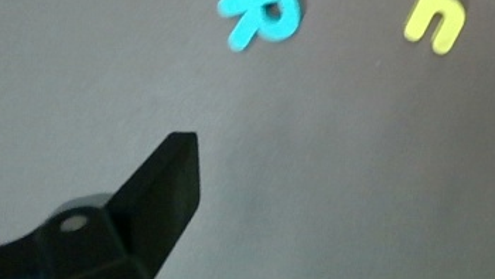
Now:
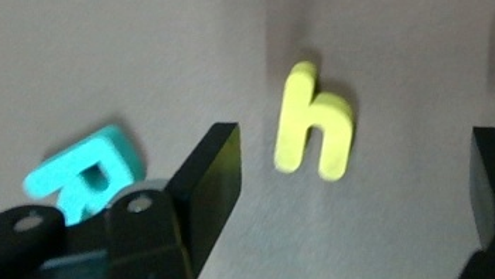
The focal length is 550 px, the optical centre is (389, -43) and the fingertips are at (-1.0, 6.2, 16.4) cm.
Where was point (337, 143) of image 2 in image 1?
[451, 28]
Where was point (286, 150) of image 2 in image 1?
[415, 25]
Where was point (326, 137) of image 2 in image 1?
[445, 22]
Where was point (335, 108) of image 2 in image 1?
[457, 4]
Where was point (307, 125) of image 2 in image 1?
[435, 10]
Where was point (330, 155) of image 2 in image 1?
[444, 35]
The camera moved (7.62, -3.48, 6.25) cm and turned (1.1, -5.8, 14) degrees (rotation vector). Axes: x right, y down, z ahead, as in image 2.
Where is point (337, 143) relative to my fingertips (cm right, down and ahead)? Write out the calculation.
In image 1: (451, 28)
Lens distortion: small
Corrected for the turn = (451, 28) rotated by (-1.1, 5.8, -14) degrees = (525, 16)
Parallax in x = 525 - 337 = 188 px
Pixels from centre = 525 - 389 = 136 px
Depth = (focal length · move right - pixels from centre · move ahead) / parallax = (550 · 7.62 - 136 · 6.25) / 188 = (4191 - 850) / 188 = 3341 / 188 = 17.8 cm
Right of the camera = (x - centre x) · depth / focal length = (337 - 389) · 17.8 / 550 = -1.7 cm
Down from the camera = (y - centre y) · depth / focal length = (143 - (-43)) · 17.8 / 550 = 6.0 cm
From the fingertips = (right, down, depth) - fingertips = (-1.7, 6.0, 17.8) - (-1.0, 6.2, 16.4) = (-0.7, -0.2, 1.4) cm
Between the fingers? maybe
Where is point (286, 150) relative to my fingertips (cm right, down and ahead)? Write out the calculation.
In image 1: (415, 25)
Lens distortion: small
Corrected for the turn = (415, 25) rotated by (-1.1, 5.8, -14) degrees = (488, 21)
Parallax in x = 488 - 286 = 202 px
Pixels from centre = 488 - 389 = 99 px
Depth = (focal length · move right - pixels from centre · move ahead) / parallax = (550 · 7.62 - 99 · 6.25) / 202 = (4191 - 618.75) / 202 = 3572.25 / 202 = 17.7 cm
Right of the camera = (x - centre x) · depth / focal length = (286 - 389) · 17.7 / 550 = -3.3 cm
Down from the camera = (y - centre y) · depth / focal length = (150 - (-43)) · 17.7 / 550 = 6.2 cm
From the fingertips = (right, down, depth) - fingertips = (-3.3, 6.2, 17.7) - (-1.0, 6.2, 16.4) = (-2.3, 0.0, 1.3) cm
Between the fingers? maybe
